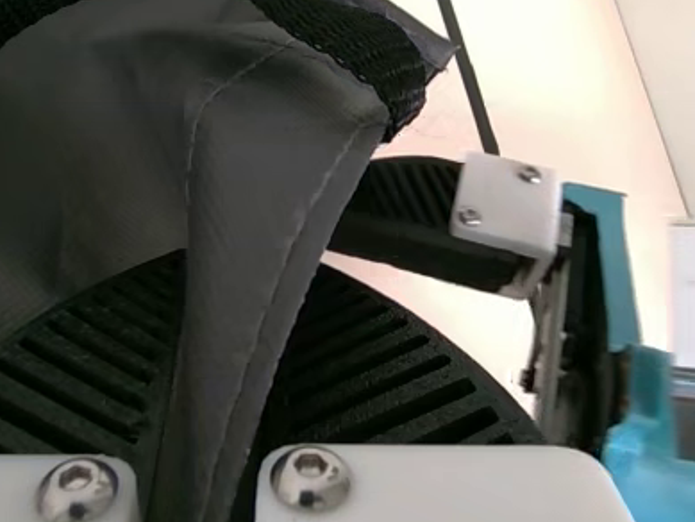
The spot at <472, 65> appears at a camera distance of 565 millimetres.
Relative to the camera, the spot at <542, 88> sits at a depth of 625 millimetres.
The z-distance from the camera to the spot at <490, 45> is 588 millimetres.
